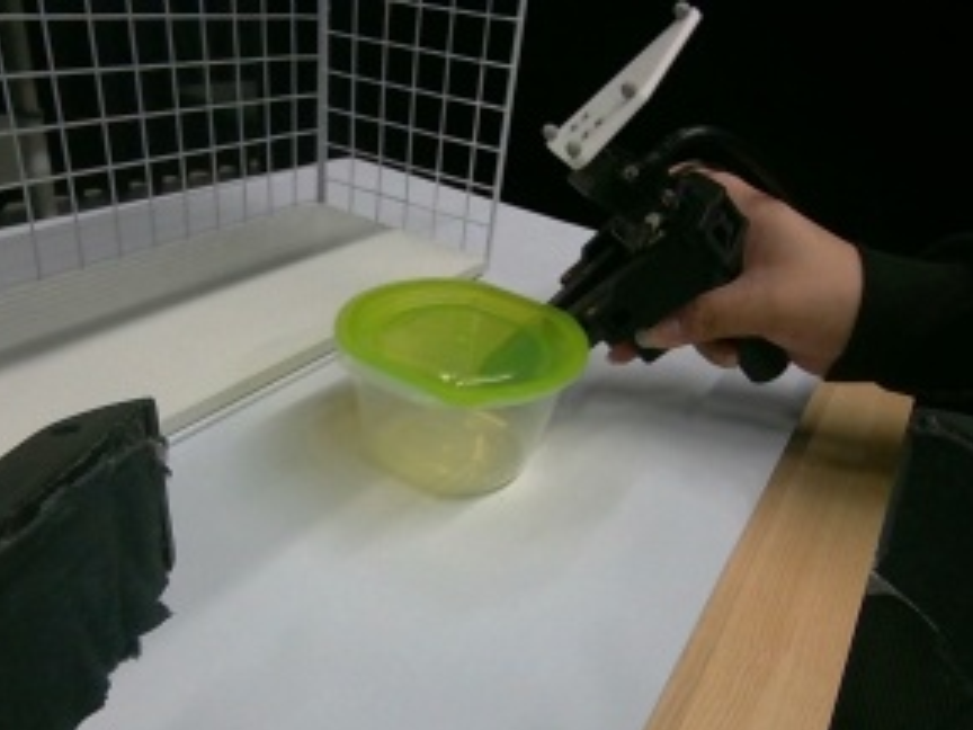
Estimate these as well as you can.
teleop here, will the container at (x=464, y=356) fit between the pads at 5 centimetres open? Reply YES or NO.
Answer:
NO
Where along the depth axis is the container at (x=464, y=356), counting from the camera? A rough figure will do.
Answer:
The camera is 36 centimetres from the container at (x=464, y=356).
